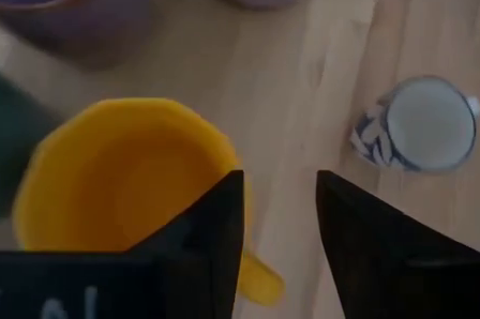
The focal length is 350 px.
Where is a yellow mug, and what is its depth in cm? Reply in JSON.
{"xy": [138, 147], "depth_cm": 19.0}
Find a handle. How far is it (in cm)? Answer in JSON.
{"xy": [259, 282], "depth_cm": 15.3}
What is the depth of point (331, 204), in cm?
9.0
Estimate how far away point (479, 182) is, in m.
0.420
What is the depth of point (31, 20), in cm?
14.5
